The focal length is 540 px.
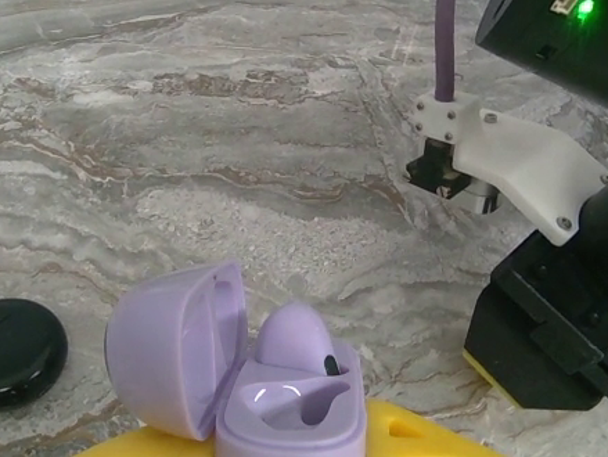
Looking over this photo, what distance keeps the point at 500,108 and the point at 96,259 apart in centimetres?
34.8

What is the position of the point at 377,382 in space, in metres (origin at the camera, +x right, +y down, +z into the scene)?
(0.035, 0.074, 0.263)

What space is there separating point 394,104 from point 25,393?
0.326 metres

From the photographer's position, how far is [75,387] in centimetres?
22.8

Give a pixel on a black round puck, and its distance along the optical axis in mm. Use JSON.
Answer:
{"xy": [3, 353], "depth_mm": 210}

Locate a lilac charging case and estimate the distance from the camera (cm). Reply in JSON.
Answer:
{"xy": [287, 447], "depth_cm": 5.9}

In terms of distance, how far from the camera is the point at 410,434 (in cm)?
7.3

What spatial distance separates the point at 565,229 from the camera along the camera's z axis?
0.630ft

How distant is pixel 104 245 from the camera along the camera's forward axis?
0.279 metres

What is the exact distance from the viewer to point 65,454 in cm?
20.9

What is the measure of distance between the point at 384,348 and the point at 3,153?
0.789 feet

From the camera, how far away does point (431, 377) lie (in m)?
0.273

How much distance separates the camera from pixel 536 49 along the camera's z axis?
0.492 feet

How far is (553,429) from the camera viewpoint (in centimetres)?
26.8

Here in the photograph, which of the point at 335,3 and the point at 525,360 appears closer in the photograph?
the point at 525,360

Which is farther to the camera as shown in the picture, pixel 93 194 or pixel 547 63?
pixel 93 194

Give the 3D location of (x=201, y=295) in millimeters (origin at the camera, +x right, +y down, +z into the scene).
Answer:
(-13, 9, 69)

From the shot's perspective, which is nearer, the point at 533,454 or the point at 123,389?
the point at 123,389

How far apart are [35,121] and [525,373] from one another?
30.3 cm
